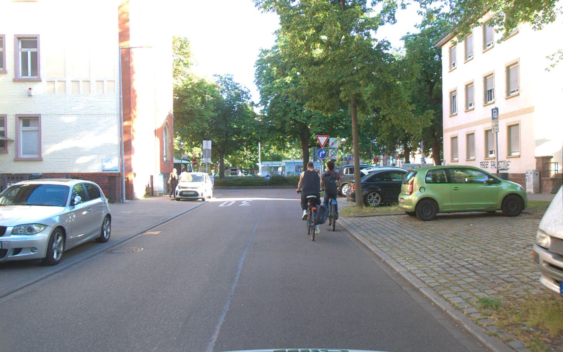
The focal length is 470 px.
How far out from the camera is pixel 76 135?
81.9ft

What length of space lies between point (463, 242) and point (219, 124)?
38065 mm

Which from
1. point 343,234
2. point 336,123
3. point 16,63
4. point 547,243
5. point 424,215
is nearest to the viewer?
point 547,243

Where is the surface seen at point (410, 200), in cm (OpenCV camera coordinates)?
(354, 73, 1343)

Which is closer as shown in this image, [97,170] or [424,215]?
[424,215]

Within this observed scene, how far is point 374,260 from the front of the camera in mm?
8490

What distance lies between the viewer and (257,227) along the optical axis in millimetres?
12900

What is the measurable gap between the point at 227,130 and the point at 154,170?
16137mm

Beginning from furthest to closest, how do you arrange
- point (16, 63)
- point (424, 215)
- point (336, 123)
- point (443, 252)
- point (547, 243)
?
point (336, 123), point (16, 63), point (424, 215), point (443, 252), point (547, 243)

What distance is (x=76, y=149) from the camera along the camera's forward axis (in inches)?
983

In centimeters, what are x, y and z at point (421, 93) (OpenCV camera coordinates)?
(1057, -588, 3685)

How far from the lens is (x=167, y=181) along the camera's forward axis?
31782 mm

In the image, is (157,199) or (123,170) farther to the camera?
(157,199)

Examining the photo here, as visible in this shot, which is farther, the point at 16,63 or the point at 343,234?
the point at 16,63

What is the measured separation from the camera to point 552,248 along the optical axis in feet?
14.8

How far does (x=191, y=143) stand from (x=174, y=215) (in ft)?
102

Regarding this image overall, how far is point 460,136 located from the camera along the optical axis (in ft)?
104

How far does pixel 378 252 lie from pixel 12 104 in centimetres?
2310

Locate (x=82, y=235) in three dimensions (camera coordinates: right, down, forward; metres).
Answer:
(-4.01, 1.16, 9.34)

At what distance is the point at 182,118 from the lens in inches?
1568

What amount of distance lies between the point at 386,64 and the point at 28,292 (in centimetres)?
1097

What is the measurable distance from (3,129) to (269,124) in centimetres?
2356

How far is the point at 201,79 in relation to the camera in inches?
1432
